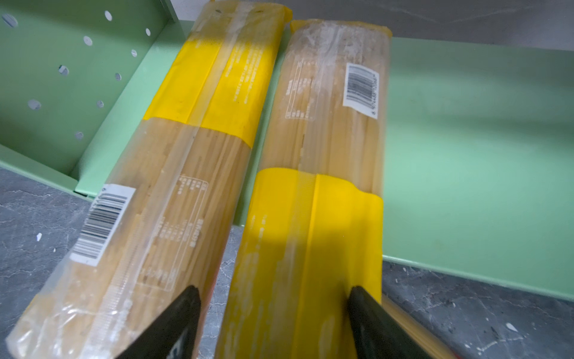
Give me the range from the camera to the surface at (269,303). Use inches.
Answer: 3.4 inches
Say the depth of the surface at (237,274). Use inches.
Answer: 3.7 inches
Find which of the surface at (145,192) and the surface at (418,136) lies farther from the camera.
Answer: the surface at (418,136)
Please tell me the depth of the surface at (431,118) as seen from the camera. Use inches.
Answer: 6.2 inches
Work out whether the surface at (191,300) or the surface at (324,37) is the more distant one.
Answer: the surface at (324,37)
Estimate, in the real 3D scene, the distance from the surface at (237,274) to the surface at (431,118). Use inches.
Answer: 6.9 inches
